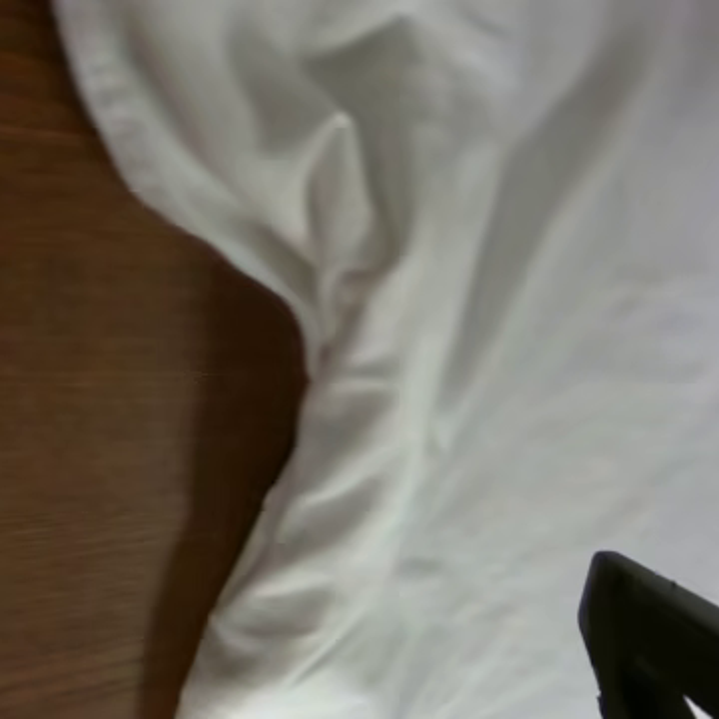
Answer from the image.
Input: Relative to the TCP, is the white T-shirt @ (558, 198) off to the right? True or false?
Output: true
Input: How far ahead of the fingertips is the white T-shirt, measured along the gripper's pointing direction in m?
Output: 0.118 metres
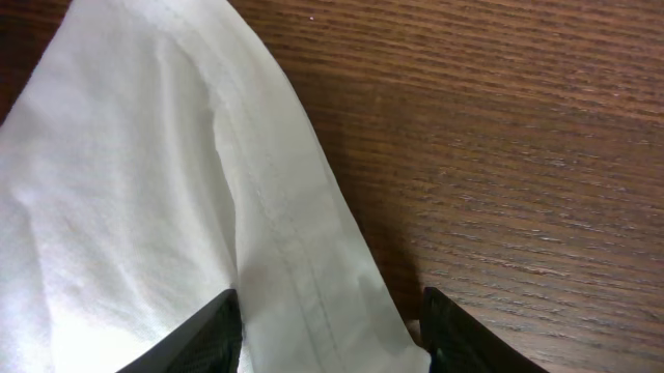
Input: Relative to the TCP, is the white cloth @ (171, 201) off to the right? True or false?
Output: false
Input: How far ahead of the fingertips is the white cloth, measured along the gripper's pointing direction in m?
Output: 0.017 metres
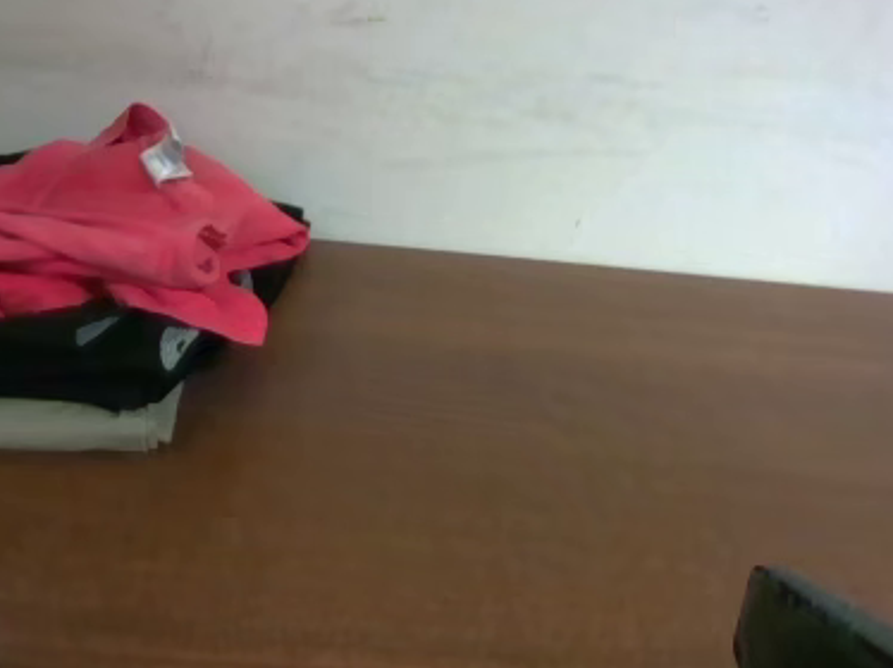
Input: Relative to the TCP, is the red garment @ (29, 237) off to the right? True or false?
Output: false
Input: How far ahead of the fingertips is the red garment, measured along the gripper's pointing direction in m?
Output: 0.309 metres
